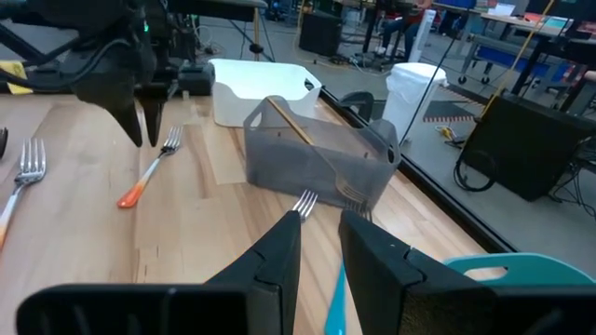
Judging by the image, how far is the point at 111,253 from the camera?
28.3cm

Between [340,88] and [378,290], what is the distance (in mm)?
3245

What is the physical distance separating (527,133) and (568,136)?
0.641 ft

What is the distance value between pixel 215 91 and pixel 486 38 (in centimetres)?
423.2

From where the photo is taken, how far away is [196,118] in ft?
1.774

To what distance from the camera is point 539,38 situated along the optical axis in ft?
8.398

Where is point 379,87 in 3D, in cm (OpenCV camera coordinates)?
(95.7, -94.6, 344.7)

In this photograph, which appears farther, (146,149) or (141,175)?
(146,149)

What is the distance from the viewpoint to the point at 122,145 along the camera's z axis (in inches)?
17.14

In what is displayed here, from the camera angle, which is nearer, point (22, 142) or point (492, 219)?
point (22, 142)

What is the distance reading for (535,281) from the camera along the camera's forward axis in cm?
25.6

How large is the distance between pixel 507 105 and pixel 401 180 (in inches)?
76.95

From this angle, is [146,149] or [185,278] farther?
[146,149]

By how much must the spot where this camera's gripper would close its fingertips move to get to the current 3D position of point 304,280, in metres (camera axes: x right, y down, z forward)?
(-0.002, 0.090, 0.184)

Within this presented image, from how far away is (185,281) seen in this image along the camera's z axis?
27.1cm

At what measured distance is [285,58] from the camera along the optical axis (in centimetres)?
383.0

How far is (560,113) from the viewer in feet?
6.126

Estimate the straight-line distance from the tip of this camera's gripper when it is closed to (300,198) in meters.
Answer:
0.286

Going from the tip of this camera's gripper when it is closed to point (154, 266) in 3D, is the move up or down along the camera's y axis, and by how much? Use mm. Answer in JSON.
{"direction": "down", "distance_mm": 72}

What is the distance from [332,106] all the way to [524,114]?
1.834 metres

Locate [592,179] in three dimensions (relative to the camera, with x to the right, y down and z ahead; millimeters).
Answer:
(2347, 76, 2360)

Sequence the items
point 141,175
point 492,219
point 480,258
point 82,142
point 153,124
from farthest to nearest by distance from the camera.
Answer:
1. point 492,219
2. point 82,142
3. point 141,175
4. point 153,124
5. point 480,258

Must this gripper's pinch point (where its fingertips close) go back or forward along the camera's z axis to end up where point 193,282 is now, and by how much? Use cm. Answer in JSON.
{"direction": "forward", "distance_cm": 16.3}

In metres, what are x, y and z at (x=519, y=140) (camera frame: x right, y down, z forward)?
(1.446, -0.191, 1.932)

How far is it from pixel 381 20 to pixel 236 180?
470.1 centimetres

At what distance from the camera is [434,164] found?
7.354 ft

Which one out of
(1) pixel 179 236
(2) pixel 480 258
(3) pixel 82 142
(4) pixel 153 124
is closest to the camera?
(2) pixel 480 258
